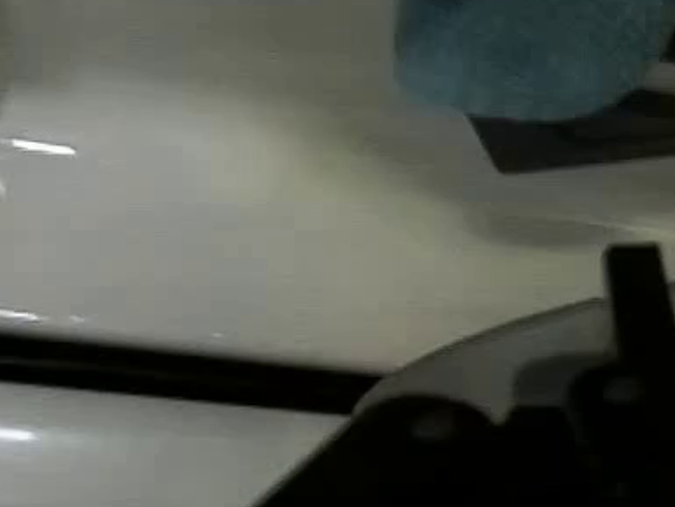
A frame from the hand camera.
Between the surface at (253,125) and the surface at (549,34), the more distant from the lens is the surface at (253,125).
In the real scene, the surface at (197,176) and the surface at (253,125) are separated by 33 millimeters, point to point.
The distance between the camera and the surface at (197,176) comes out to 466 millimeters.
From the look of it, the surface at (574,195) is 466 millimeters from the camera.
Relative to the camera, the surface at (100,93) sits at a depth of 445 millimeters.
